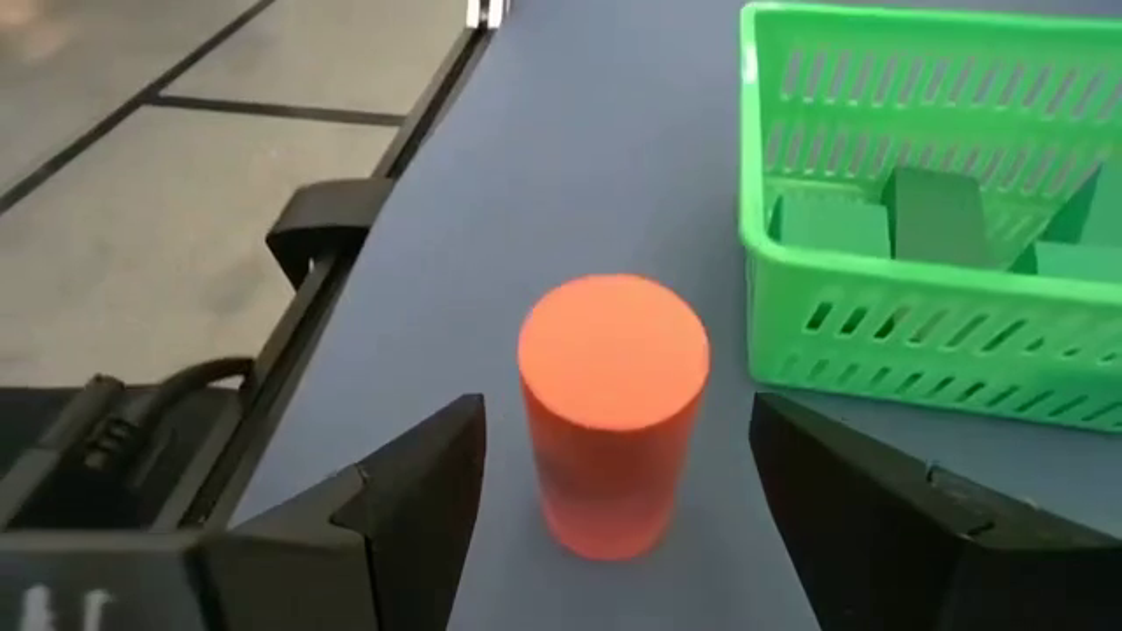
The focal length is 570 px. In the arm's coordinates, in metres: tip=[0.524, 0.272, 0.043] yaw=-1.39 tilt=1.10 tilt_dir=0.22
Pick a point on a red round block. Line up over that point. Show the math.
Red round block: pixel (616, 407)
Where the gripper would land: (616, 416)
Offset right in the picture ≈ -0.001 m
Offset up in the picture ≈ -0.015 m
Picture right, in the arm's axes = (cos(yaw), sin(yaw)) = (cos(-1.39), sin(-1.39)) = (0.180, -0.984)
Picture up, in the arm's axes = (-sin(yaw), cos(yaw)) = (0.984, 0.180)
Move = offset right * picture right + offset up * picture up = -0.001 * (0.180, -0.984) + (-0.015) * (0.984, 0.180) = (-0.015, -0.002) m
New position = tip + move = (0.524, 0.272) + (-0.015, -0.002) = (0.509, 0.270) m
Distance to move = sqrt((-0.015)^2 + (-0.002)^2) = 0.015 m
Already lined up (within 0.02 m)? 0.015 < 0.02, so yes
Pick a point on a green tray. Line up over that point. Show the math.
Green tray: pixel (947, 293)
Where the gripper would land: (616, 416)
Offset right in the picture ≈ 0.060 m
Offset up in the picture ≈ 0.012 m
Picture right, in the arm's axes = (cos(yaw), sin(yaw)) = (cos(-1.39), sin(-1.39)) = (0.180, -0.984)
Picture up, in the arm's axes = (-sin(yaw), cos(yaw)) = (0.984, 0.180)
Move = offset right * picture right + offset up * picture up = 0.060 * (0.180, -0.984) + 0.012 * (0.984, 0.180) = (0.023, -0.057) m
New position = tip + move = (0.524, 0.272) + (0.023, -0.057) = (0.547, 0.215) m
Distance to move = sqrt(0.023^2 + (-0.057)^2) = 0.061 m
Already lined up (within 0.02 m)? 0.061 >= 0.02, so no
